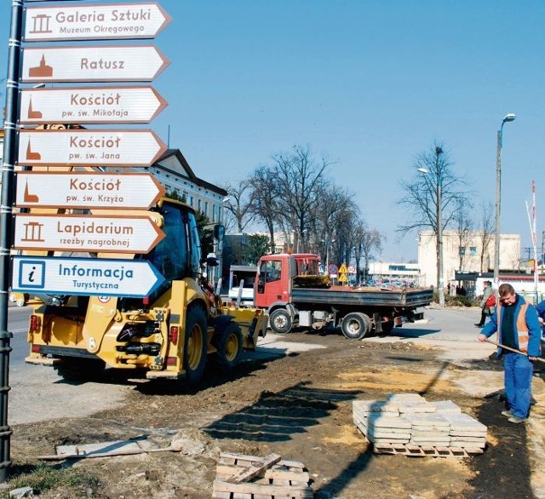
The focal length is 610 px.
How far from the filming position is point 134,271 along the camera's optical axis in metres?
5.45

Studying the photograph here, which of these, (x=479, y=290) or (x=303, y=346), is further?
(x=479, y=290)

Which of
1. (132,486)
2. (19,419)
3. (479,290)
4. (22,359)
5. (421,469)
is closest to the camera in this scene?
(132,486)

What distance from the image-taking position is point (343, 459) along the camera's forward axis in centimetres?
625

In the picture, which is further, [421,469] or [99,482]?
[421,469]

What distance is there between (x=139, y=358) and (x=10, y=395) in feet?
6.99

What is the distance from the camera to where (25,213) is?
554 cm

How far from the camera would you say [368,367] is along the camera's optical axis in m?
12.9

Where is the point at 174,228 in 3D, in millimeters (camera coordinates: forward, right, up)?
(9969, -1616, 343)

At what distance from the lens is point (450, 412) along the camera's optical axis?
704cm

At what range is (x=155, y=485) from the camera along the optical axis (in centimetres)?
514

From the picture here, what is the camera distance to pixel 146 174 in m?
5.43

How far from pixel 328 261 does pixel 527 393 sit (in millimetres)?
48728

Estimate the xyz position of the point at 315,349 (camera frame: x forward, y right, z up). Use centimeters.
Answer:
(1667, 118, -275)

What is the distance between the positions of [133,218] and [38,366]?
7543 millimetres

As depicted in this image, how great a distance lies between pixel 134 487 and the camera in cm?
510

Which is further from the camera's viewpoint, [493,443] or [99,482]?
[493,443]

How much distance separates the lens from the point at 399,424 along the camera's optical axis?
645 cm

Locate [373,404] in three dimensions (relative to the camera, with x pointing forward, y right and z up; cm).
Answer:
(723, 120, -184)

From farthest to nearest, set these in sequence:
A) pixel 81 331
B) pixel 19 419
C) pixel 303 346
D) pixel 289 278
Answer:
pixel 289 278
pixel 303 346
pixel 81 331
pixel 19 419

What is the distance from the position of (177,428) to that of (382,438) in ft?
7.90

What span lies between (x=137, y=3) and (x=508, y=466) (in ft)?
18.8

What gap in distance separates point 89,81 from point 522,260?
71029 millimetres
